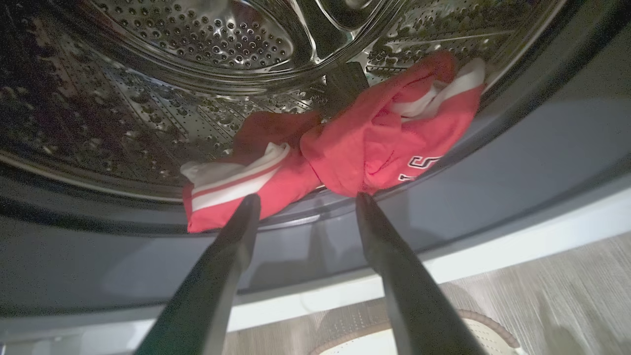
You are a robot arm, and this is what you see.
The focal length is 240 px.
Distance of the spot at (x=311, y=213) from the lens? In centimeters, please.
20.9 cm

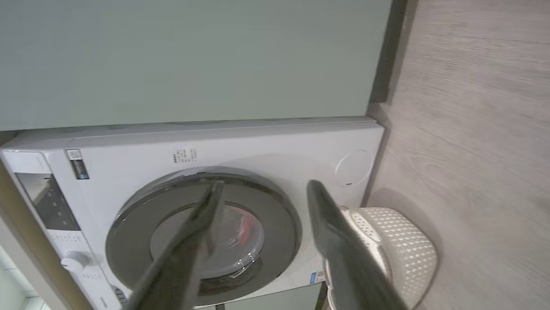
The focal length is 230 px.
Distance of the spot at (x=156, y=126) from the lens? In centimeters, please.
48.0 cm

